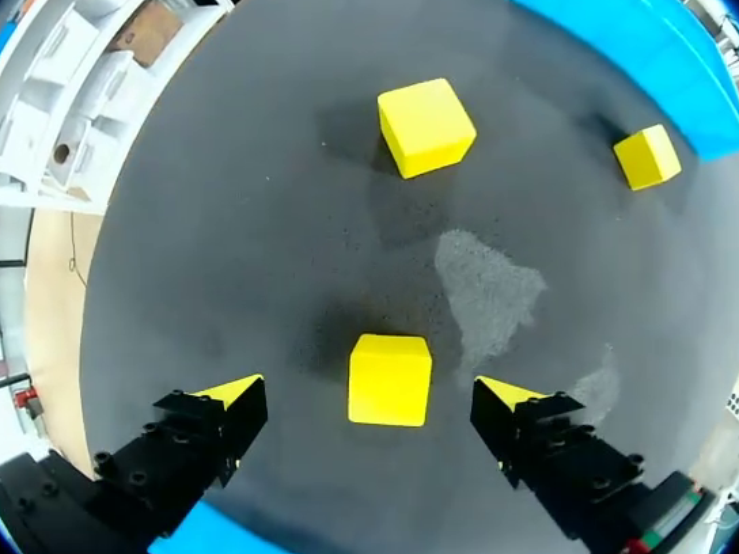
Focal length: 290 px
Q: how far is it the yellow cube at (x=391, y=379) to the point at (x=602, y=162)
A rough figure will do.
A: 17 centimeters
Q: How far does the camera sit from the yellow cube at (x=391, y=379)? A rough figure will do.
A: 10 centimeters
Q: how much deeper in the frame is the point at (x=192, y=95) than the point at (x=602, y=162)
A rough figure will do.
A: 2 centimeters
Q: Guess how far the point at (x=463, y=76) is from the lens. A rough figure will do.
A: 12 centimeters
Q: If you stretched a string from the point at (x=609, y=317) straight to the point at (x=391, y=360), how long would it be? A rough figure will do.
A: 13 centimeters
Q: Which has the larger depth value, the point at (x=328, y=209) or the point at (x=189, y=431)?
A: the point at (x=328, y=209)
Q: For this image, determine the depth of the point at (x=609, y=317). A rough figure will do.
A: 12 centimeters
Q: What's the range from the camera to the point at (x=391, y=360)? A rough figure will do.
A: 10 centimeters
